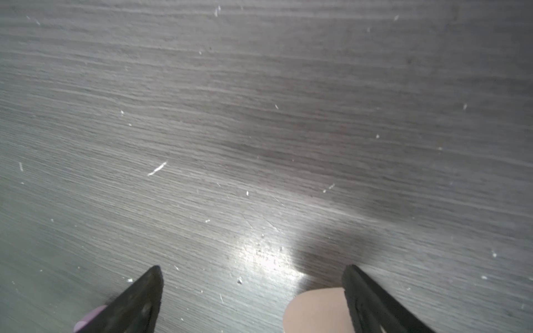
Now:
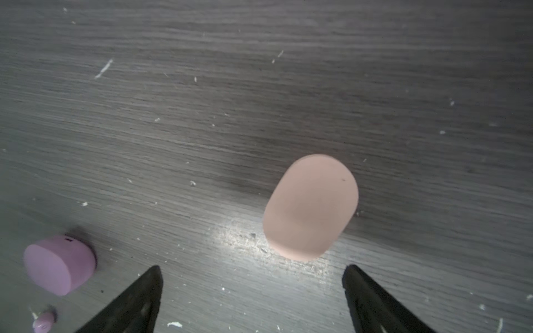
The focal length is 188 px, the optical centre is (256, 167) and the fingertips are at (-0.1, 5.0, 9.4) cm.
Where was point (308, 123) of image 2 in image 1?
[355, 248]
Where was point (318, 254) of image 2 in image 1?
out of view
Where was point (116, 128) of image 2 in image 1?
[166, 221]
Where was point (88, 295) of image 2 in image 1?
out of view
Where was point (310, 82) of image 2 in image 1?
[359, 214]
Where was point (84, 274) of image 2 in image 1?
out of view
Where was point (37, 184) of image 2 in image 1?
[83, 255]
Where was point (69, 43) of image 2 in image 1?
[124, 141]
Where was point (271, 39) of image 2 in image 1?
[323, 173]
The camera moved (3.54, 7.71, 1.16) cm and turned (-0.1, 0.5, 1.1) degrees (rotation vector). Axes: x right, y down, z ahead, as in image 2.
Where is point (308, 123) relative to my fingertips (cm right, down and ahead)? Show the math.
Match in image 1: (355, 248)
Lens distortion: small
Without the rotation = (355, 248) rotated by (0.1, -0.5, -1.1) degrees = (354, 245)
Parallax in y = 245 - 123 = 122 px
Pixels from centre = 245 - 167 = 78 px
Depth = (focal length * move down - pixels from centre * move ahead) / parallax = (188 * 7.71 - 78 * 1.16) / 122 = (1449.48 - 90.48) / 122 = 1359 / 122 = 11.1 cm
Right of the camera = (x - centre x) * depth / focal length = (308 - 256) * 11.1 / 188 = 3.1 cm
Down from the camera = (y - centre y) * depth / focal length = (123 - 167) * 11.1 / 188 = -2.6 cm
Offset = (right, down, depth) - fingertips = (3.1, -2.6, 11.1) - (-0.1, 5.0, 9.4) = (3.2, -7.6, 1.7) cm
If I closed now, would that point be between the fingertips? no
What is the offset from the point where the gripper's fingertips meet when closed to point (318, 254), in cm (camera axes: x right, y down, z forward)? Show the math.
Match in image 1: out of view, so can't triangulate
Depth by eye ~ 10.4 cm
Right of the camera ~ 3.5 cm
Down from the camera ~ 4.5 cm
Offset = (right, down, depth) - fingertips = (3.5, 4.5, 10.4) - (-0.1, 5.0, 9.4) = (3.6, -0.5, 1.0) cm
If I closed now, would that point be between the fingertips? maybe
